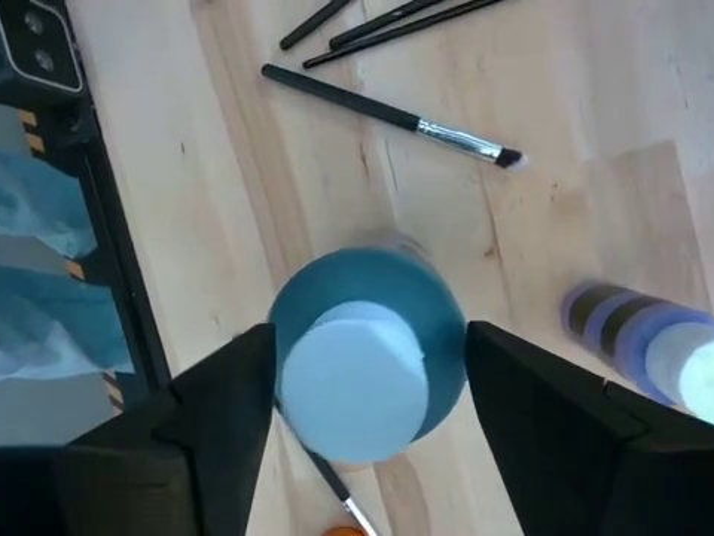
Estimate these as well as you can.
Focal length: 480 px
**What's the z-distance of the teal white-capped bottle at (368, 350) from the camera?**
about 8.7 centimetres

**Compare the purple-striped bottle at (674, 350) with the white cap at (353, 378): which one is closer to the camera?**
the white cap

**Is the point at (12, 192) nearer to the point the photo was taken from than the point at (259, 374)? (yes/no)**
no

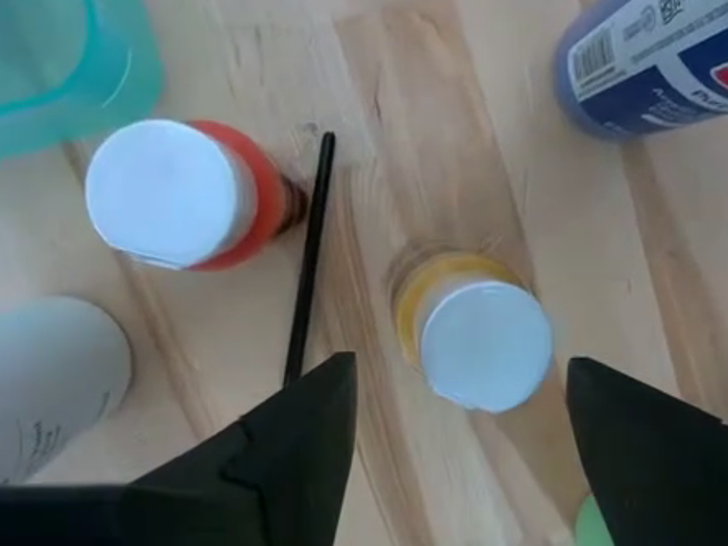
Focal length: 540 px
**What's the z-distance of the red bottle at (177, 193) from the camera?**
about 10.0 centimetres

**Compare the point at (187, 457) with the white cap at (486, 343): which one is closer to the camera?**
the point at (187, 457)

**Is the blue bottle at (717, 50) nearer to the point the photo was taken from than the thin black brush at (307, 254)? (yes/no)**
yes

